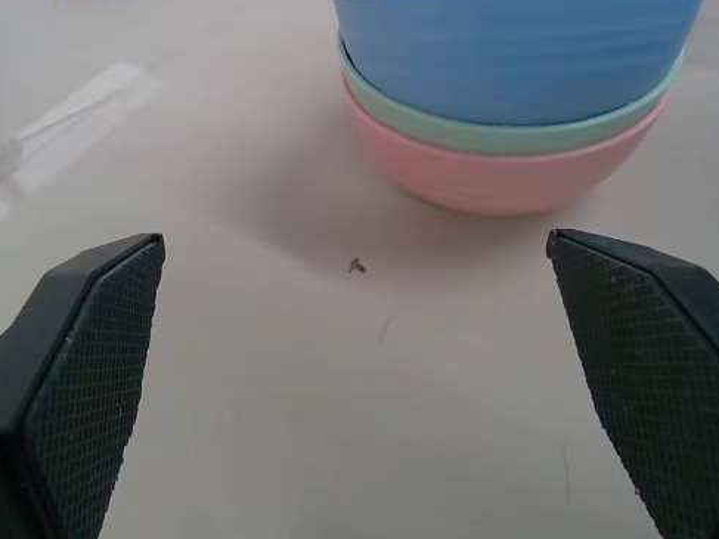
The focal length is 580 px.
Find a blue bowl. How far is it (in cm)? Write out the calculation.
Pixel: (518, 42)
Edges: (341, 32), (680, 49)
Apparent span = sqrt((680 - 341)^2 + (49 - 32)^2) = 339 px
Physical span: about 11.7 cm
Distance = focal length * physical span / apparent span = 580 * 11.7 / 339 = 20.0 cm
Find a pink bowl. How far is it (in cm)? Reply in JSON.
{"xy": [483, 183], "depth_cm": 22.2}
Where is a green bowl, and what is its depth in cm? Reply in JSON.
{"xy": [427, 127], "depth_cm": 21.4}
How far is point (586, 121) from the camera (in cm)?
19.9
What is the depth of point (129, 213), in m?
0.288
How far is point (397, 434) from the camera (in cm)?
18.7
